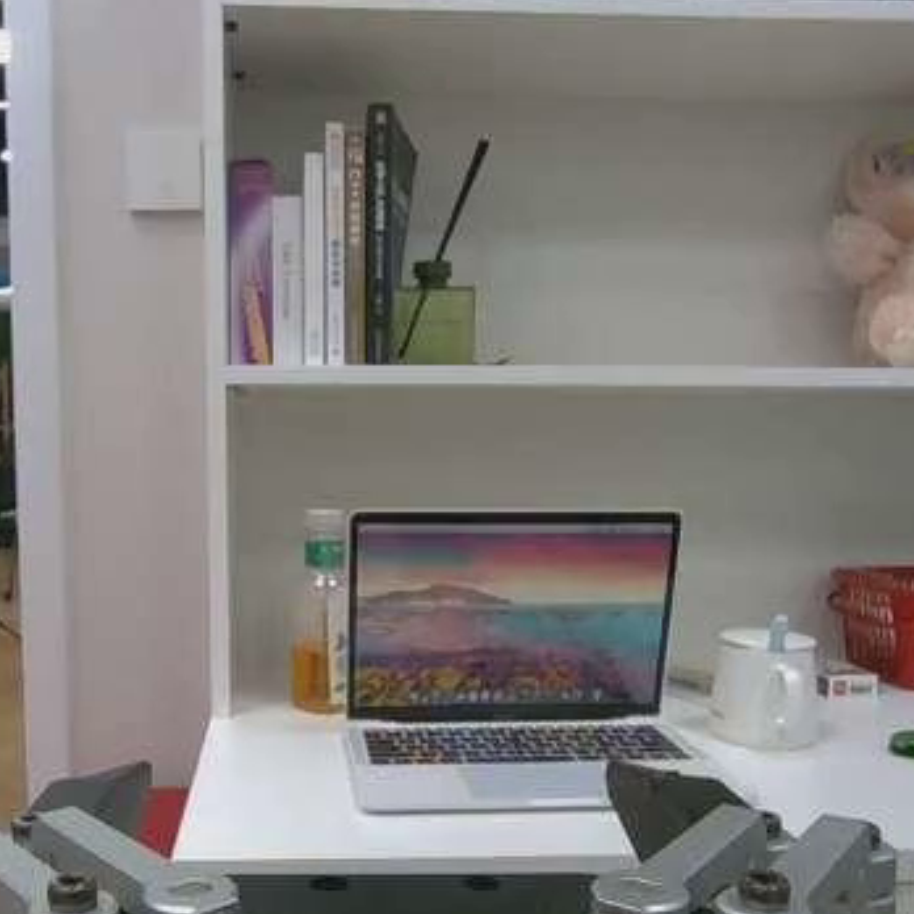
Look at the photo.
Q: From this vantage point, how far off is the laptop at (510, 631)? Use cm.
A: Its depth is about 95.1 centimeters.
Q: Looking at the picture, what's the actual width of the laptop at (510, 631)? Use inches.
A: Roughly 11.7 inches.
